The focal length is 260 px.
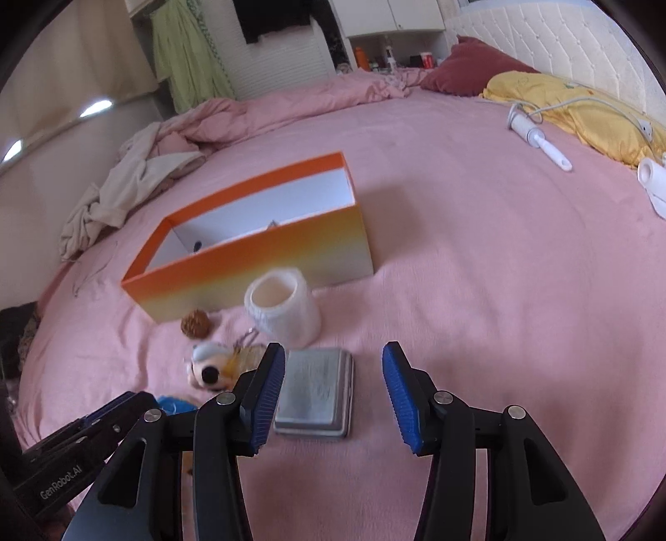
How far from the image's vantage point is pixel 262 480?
0.112 meters

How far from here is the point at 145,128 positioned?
0.763 m

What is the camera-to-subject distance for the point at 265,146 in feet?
2.172

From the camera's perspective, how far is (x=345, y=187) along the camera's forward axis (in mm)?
269

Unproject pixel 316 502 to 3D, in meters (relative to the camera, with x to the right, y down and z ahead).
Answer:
(-0.008, 0.115, 0.098)

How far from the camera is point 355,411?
0.431ft

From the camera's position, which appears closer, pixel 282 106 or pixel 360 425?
pixel 360 425

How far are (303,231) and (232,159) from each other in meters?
0.687

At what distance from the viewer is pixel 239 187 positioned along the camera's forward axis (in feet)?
0.871

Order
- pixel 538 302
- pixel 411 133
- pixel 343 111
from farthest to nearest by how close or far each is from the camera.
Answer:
1. pixel 343 111
2. pixel 411 133
3. pixel 538 302

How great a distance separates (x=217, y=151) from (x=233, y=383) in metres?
1.140

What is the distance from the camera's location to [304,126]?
0.709 meters

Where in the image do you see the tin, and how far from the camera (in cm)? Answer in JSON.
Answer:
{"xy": [314, 391], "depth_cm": 12.7}

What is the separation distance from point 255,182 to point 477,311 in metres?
0.252

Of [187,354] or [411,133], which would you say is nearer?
[187,354]

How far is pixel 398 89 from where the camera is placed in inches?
29.76

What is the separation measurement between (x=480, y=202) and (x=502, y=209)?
2.4 cm

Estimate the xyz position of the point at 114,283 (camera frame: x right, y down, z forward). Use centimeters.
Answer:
(-40.1, 0.0, 34.4)
